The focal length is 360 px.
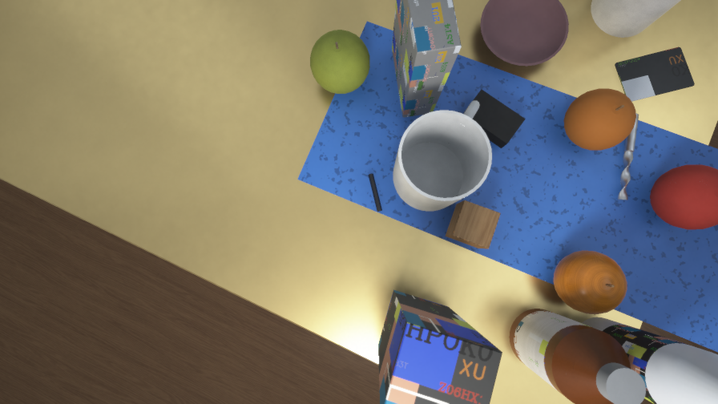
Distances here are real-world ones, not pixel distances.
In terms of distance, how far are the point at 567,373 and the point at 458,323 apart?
102 mm

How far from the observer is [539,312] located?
0.416 m

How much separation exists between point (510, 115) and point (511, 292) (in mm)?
215

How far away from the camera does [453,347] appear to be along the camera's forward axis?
0.254 m

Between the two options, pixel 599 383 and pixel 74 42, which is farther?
pixel 74 42

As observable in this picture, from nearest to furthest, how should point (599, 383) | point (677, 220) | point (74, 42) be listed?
point (599, 383) < point (677, 220) < point (74, 42)

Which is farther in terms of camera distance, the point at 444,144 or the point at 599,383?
the point at 444,144

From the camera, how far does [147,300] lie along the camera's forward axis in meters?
1.064

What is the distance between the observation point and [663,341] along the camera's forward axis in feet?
1.064

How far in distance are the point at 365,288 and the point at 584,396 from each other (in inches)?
9.34

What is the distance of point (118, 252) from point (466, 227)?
1084mm

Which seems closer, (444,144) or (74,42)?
(444,144)

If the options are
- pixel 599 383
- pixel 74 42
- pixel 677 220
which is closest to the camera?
pixel 599 383

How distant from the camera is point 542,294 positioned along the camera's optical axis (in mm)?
438

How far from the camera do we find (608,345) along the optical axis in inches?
12.51

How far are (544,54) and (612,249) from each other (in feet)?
0.834

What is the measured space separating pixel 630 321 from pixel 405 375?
0.338m

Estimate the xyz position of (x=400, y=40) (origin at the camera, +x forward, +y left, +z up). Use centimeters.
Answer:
(39.4, -4.5, 17.5)

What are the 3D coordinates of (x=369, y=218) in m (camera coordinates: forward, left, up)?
(0.457, -0.014, -0.021)

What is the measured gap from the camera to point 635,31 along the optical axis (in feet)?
1.504

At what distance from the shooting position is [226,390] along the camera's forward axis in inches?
40.34

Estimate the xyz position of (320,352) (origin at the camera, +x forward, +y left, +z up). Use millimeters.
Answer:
(1026, 107, -423)

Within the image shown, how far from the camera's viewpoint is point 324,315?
44.6 cm
